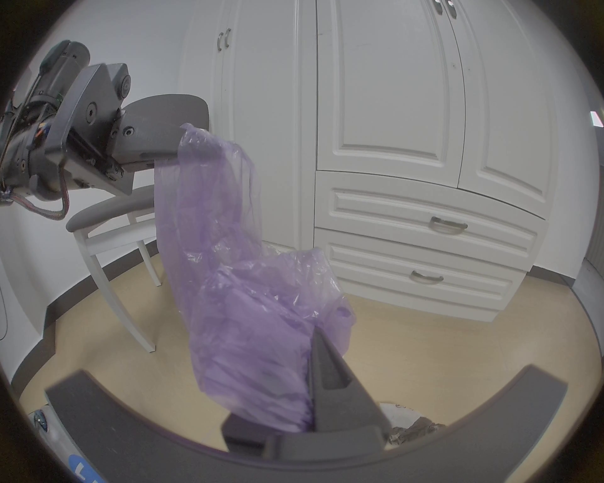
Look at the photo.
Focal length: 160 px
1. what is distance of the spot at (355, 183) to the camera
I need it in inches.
Approximately 16.9 in.
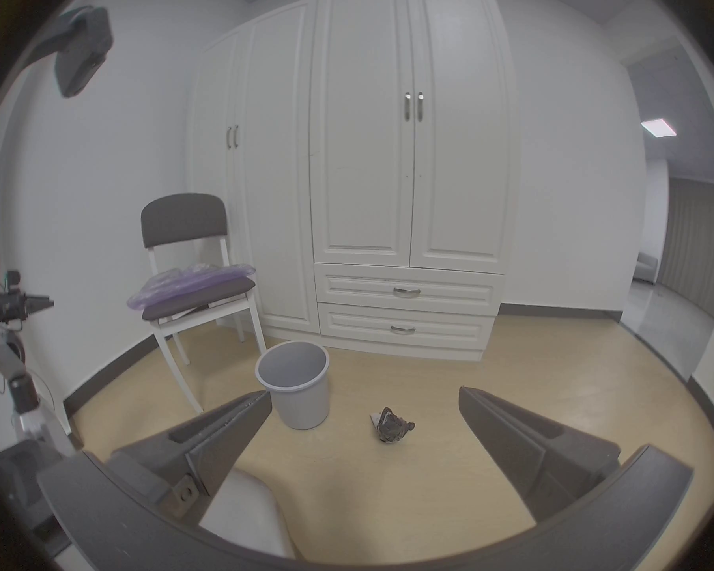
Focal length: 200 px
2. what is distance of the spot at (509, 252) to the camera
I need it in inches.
Approximately 26.2 in.
